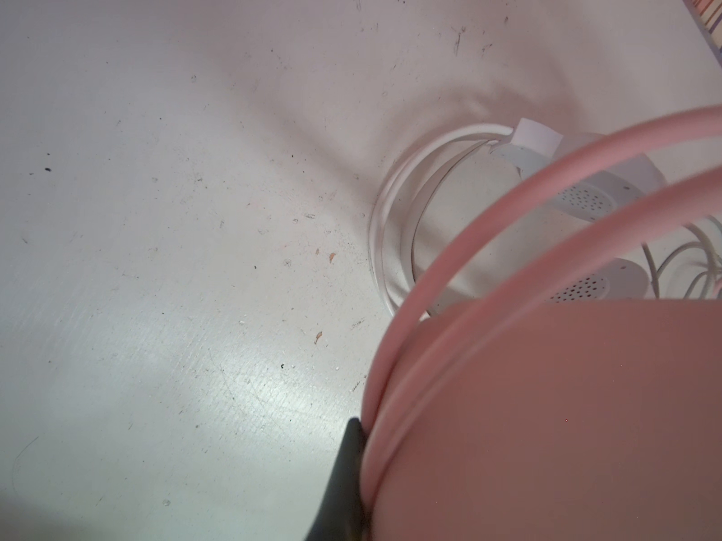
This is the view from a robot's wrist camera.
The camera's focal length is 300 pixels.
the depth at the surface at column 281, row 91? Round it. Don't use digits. twenty-two centimetres
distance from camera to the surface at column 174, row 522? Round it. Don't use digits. twenty-five centimetres
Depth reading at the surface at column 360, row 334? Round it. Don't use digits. twenty-six centimetres
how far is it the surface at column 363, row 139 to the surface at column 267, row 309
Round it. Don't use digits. fifteen centimetres
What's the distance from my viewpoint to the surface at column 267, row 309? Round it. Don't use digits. twenty-four centimetres
